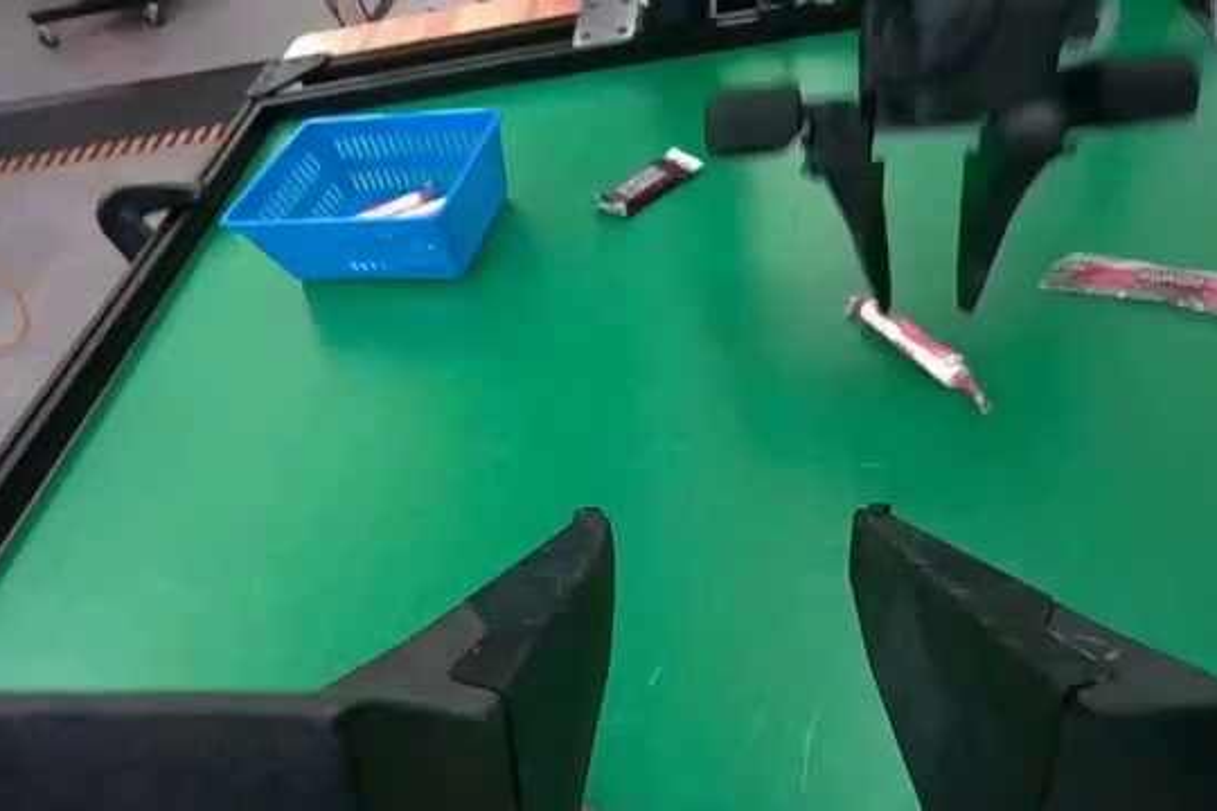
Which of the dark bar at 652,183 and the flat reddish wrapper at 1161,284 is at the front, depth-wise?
flat reddish wrapper
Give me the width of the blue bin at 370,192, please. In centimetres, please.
15.9
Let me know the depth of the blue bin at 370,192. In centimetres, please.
51.5
